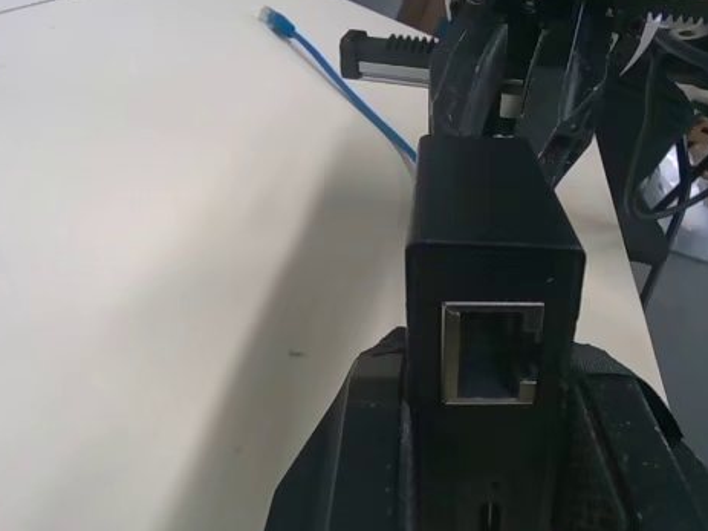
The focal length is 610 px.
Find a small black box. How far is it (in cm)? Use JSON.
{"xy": [494, 346], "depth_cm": 7.2}
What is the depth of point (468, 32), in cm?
12.8
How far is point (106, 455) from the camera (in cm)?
16.1
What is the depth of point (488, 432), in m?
0.075
